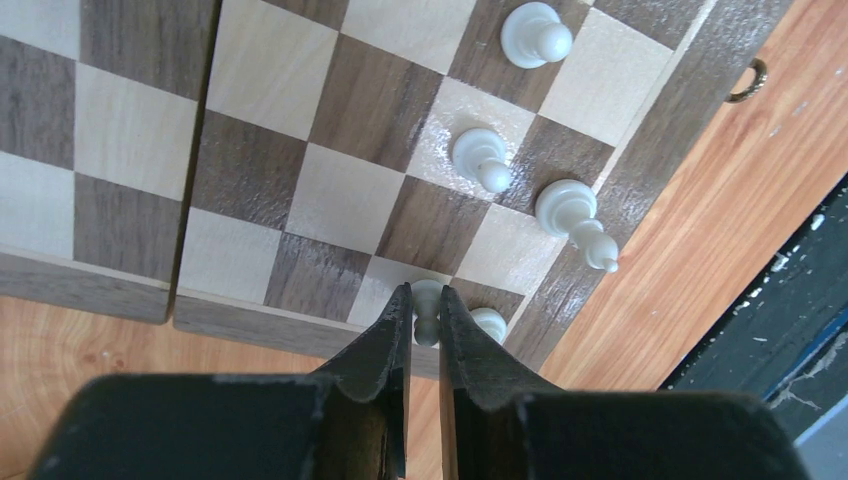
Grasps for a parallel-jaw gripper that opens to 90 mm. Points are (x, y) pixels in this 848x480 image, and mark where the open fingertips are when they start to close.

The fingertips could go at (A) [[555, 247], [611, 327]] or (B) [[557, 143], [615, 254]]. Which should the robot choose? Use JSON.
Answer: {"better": "B", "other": "finger_hits_object"}

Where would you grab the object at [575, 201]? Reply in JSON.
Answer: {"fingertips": [[534, 253], [604, 171]]}

